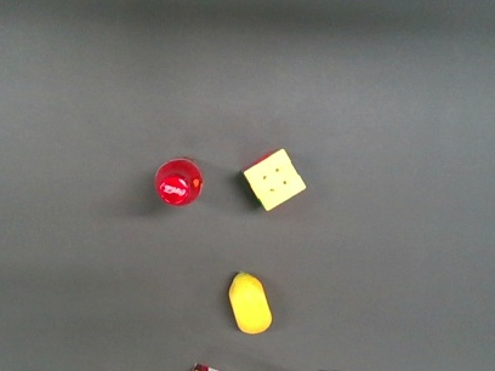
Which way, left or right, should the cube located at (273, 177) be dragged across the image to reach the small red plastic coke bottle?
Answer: left
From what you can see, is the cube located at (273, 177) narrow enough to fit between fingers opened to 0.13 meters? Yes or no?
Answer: yes
